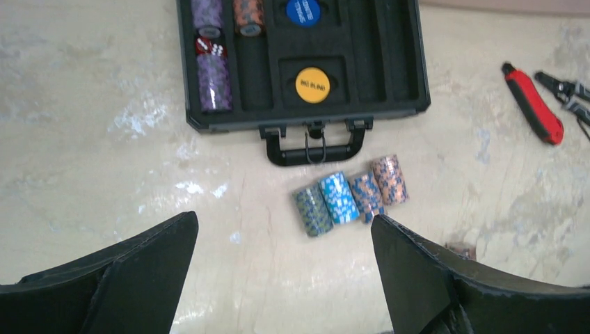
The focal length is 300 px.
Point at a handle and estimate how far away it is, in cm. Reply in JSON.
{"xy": [545, 124], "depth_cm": 49.4}
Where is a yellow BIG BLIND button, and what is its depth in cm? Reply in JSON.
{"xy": [312, 83], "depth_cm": 41.5}
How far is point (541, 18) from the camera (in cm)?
52.5
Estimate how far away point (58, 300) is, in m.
0.062
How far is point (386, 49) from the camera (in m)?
0.415
